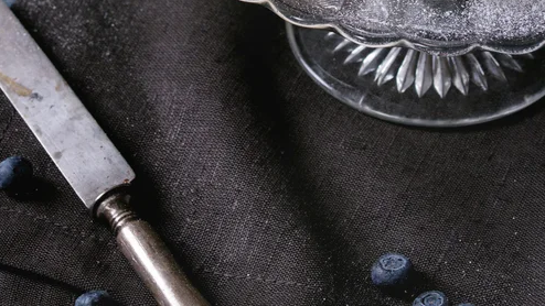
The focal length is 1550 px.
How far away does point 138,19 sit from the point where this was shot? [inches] I'd say 22 in.
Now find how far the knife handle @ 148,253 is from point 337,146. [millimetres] I'd say 86 mm.
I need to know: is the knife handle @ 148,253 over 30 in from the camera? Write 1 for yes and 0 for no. 0
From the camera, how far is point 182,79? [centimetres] Somewhere near 55 cm.
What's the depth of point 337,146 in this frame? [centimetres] Looks like 53 cm.
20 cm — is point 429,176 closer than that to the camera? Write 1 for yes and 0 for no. 0
